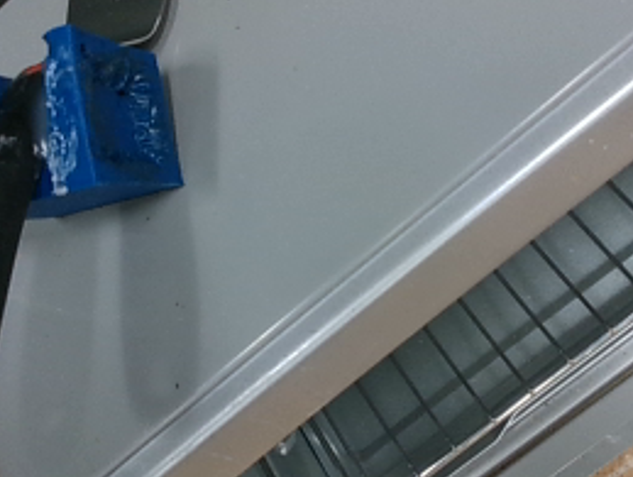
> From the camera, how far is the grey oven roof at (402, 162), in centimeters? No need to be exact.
approx. 20 cm
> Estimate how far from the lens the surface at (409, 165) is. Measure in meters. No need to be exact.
approx. 0.19 m
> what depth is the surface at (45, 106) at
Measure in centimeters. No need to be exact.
approx. 19 cm
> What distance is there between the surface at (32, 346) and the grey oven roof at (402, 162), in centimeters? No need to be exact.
approx. 13 cm
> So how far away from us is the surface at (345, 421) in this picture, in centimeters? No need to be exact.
approx. 32 cm
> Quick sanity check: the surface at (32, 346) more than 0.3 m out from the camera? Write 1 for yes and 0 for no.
0
